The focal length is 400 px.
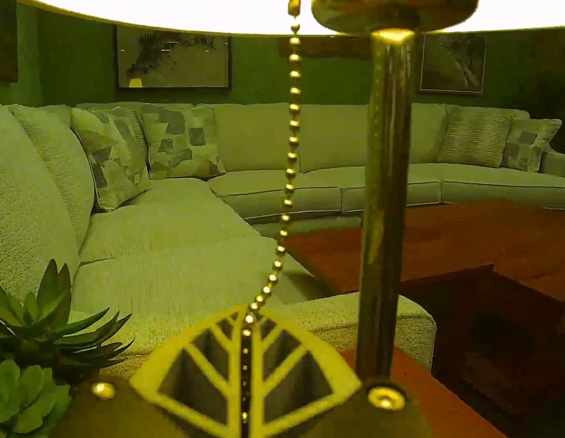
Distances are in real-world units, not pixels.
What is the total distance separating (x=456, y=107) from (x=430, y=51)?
0.585m

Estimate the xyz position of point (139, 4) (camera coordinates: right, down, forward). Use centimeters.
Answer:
(-5.9, -9.1, 15.6)

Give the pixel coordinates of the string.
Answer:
[289,184]

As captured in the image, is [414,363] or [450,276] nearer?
[414,363]

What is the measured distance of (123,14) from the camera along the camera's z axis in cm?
15.4

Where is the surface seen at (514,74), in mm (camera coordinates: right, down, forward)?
(2123, -1290, 3508)

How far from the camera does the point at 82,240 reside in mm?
1106

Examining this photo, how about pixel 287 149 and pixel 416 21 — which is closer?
pixel 416 21

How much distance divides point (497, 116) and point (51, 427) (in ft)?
10.137

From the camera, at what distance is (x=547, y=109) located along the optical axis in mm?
3666

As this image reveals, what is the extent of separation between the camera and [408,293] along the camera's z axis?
2.382 ft

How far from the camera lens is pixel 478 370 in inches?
48.42

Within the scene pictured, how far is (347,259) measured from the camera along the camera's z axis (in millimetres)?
802

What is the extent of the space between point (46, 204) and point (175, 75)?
2055 mm

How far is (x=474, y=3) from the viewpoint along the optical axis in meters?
0.093

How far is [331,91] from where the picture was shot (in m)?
2.977

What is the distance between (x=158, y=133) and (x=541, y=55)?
3.646 metres

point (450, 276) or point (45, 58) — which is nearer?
point (450, 276)
